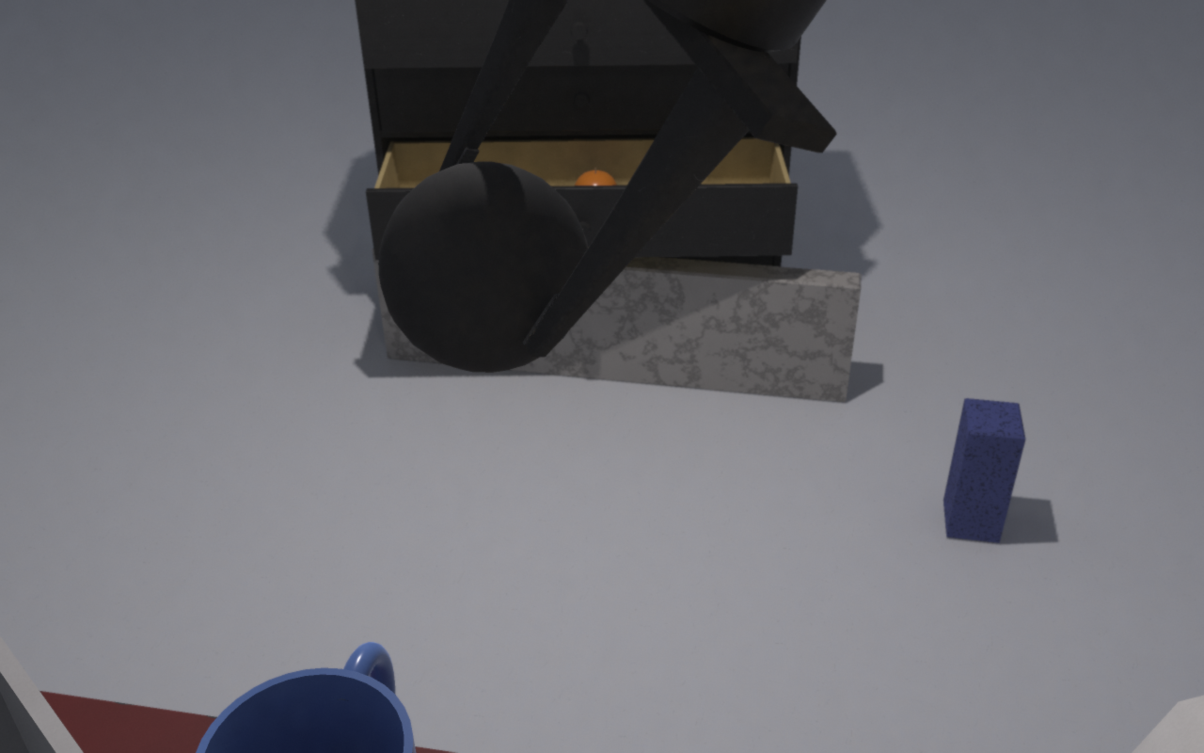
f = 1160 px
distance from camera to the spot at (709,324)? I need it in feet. Approximately 7 feet
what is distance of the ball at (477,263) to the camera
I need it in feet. Approximately 1 foot
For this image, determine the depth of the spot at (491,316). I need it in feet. Approximately 1 foot
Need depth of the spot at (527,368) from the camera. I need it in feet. Approximately 7 feet
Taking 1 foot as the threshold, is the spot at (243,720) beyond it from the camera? Yes
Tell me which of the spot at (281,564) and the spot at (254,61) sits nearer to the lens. The spot at (281,564)
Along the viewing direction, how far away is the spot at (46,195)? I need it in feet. Approximately 10 feet
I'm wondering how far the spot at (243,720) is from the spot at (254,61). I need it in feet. Approximately 12 feet
